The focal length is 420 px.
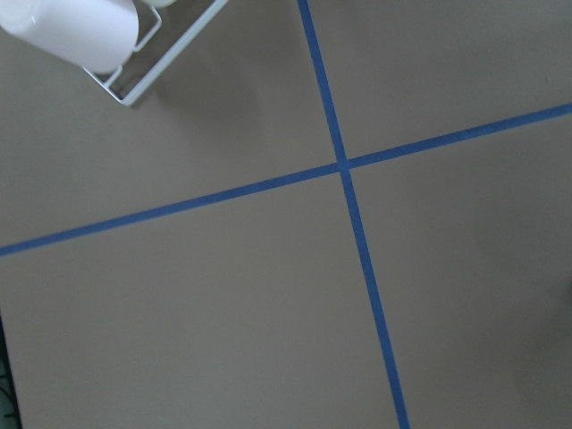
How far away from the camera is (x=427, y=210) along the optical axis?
1.330ft

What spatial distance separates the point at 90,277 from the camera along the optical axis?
17.50 inches

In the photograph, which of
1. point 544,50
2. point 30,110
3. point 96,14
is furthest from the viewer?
point 30,110

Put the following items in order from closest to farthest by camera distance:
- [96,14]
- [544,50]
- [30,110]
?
[96,14], [544,50], [30,110]

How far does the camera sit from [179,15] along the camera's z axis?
17.07 inches

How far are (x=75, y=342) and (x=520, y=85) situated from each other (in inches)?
20.60

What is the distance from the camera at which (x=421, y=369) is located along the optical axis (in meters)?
0.405

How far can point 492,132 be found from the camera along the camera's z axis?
399 millimetres

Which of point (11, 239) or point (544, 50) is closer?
point (544, 50)

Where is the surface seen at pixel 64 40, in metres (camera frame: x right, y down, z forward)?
(-0.169, -0.134, 0.316)

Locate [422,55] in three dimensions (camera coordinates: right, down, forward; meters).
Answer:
(0.133, -0.158, 0.407)

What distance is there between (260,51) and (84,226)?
0.862 feet

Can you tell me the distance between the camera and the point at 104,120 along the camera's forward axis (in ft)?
1.458

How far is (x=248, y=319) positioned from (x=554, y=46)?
15.66 inches

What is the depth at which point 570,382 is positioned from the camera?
389 millimetres

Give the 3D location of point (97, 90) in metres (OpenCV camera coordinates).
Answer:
(-0.202, -0.135, 0.446)

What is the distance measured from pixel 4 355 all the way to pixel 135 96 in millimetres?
321

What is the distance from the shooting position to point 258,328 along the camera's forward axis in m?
0.424

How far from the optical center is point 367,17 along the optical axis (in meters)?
0.414

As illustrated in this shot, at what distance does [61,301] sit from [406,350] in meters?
0.365

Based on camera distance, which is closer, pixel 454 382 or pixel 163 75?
pixel 454 382

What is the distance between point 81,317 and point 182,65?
28.9 centimetres

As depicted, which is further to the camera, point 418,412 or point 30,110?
point 30,110
